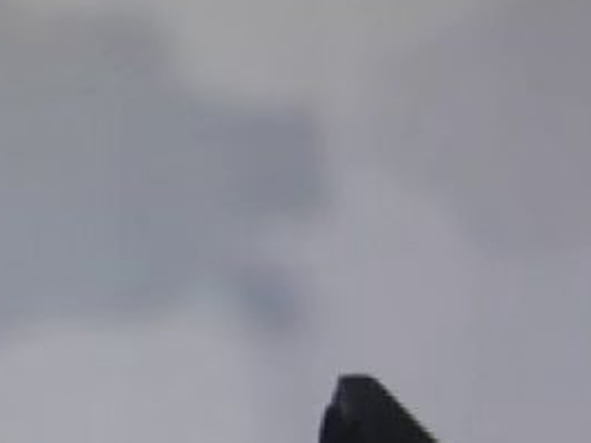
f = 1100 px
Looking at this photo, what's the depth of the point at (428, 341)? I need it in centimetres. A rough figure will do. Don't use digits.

twenty-four centimetres

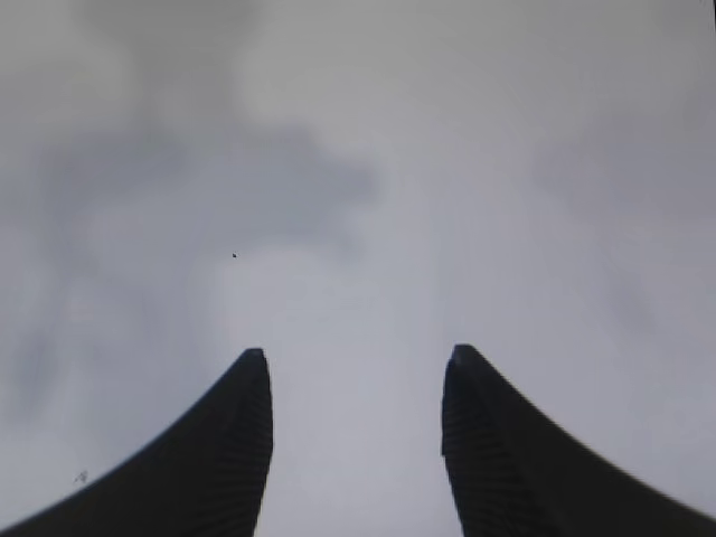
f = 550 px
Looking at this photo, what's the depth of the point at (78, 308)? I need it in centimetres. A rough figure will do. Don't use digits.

twenty-nine centimetres

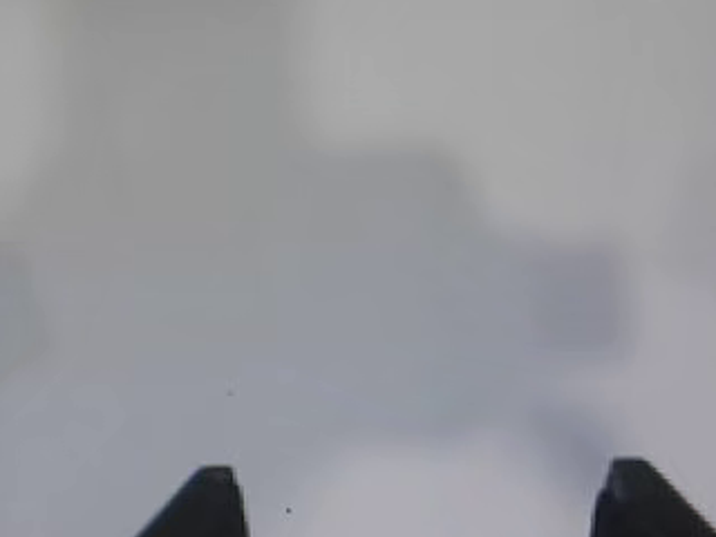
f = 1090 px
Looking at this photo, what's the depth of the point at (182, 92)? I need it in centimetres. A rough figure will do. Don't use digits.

twenty-four centimetres

